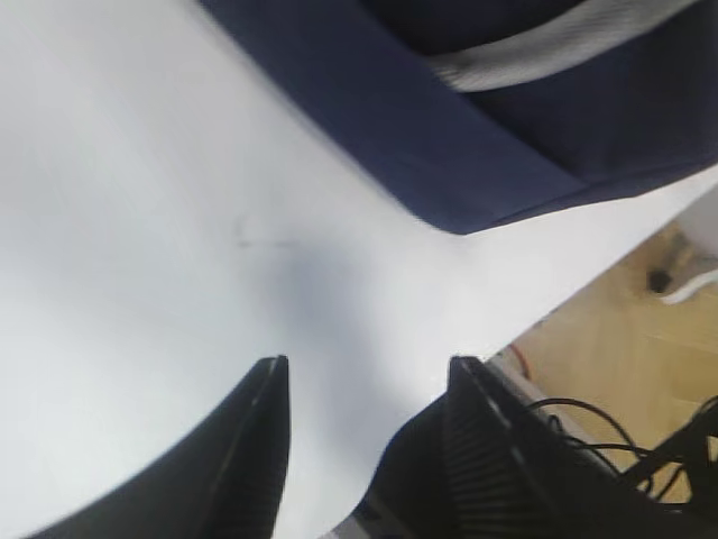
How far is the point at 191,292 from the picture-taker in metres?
0.29

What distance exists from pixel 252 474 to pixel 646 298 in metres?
1.63

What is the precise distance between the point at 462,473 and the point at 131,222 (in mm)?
226

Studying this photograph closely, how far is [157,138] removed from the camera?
281 mm

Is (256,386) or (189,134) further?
(189,134)

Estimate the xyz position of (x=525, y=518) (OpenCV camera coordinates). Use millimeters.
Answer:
(21, 34, 71)

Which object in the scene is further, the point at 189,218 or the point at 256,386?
the point at 189,218

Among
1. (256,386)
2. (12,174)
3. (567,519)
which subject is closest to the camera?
(567,519)

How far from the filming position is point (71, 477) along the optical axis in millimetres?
259

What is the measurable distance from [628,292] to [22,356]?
150.2cm

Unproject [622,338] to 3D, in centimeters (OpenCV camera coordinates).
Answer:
(69.2, 23.0, 146.4)

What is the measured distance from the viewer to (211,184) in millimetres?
293

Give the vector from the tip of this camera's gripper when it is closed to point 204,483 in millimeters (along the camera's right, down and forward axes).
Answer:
(-22, -2, -49)

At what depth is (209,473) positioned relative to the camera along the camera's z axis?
7.4cm

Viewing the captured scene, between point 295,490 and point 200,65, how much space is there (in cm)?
23.5

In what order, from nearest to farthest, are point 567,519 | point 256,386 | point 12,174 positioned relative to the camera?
1. point 567,519
2. point 256,386
3. point 12,174

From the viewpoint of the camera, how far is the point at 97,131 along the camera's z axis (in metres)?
0.27

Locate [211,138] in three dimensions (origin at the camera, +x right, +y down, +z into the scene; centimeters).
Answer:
(-7.8, -5.9, 29.2)

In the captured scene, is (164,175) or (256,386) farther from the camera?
(164,175)

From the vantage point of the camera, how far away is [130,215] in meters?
0.28

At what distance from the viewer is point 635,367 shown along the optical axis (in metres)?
1.48

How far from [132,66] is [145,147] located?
39 millimetres

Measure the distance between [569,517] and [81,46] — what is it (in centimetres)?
28.5

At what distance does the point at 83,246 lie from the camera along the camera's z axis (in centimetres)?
26.8

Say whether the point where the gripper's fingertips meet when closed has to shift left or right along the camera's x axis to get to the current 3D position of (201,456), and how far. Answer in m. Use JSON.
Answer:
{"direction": "left", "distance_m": 0.025}

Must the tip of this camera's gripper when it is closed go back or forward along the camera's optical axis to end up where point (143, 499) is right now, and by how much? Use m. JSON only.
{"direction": "back", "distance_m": 0.052}

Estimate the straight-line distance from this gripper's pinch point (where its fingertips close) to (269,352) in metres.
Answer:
0.19
